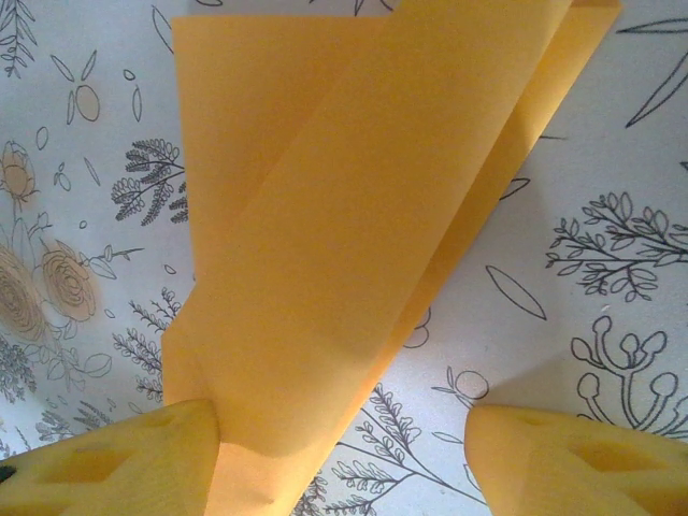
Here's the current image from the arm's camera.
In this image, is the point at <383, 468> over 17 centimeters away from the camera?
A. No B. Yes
A

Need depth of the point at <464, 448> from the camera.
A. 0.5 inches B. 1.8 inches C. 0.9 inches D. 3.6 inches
D

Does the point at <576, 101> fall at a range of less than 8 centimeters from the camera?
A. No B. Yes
B

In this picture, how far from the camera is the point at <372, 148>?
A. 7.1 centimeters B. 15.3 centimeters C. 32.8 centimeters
A

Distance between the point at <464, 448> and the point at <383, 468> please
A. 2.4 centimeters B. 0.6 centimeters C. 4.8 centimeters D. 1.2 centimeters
A

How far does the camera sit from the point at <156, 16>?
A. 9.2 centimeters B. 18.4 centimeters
A

